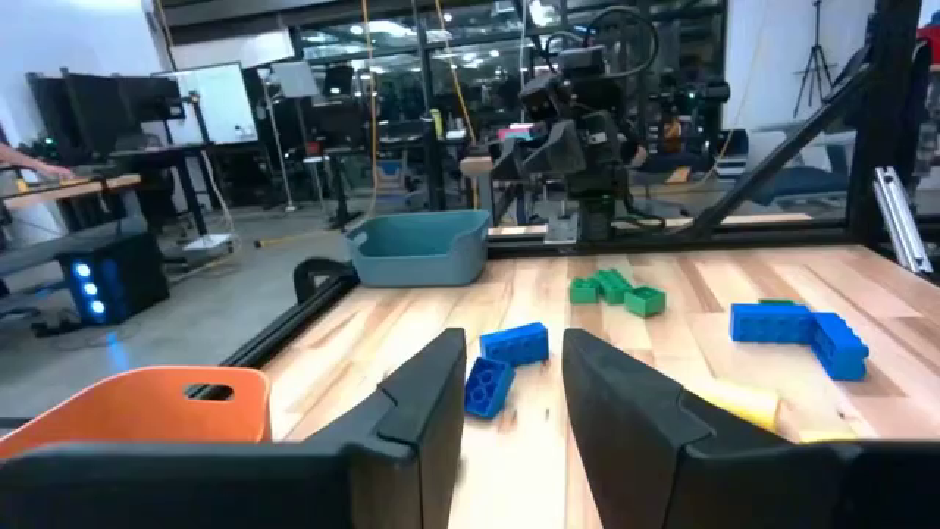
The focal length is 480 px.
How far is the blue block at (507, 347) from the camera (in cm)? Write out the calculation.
Physical span ≈ 6.5 cm
Edges: (481, 353), (546, 340)
Span in the image = √((546 - 481)² + (353 - 340)²) = 66 px
Depth = focal length · physical span / span in the image = 480 · 6.5 / 66 = 47.3 cm
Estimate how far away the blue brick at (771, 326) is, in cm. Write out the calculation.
Physical span ≈ 3.5 cm
Edges: (771, 341), (773, 305)
Span in the image = √((773 - 771)² + (341 - 305)²) = 36 px
Depth = focal length · physical span / span in the image = 480 · 3.5 / 36 = 46.7 cm
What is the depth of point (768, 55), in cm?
441.0
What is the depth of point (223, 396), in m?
0.36
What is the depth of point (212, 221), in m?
5.37
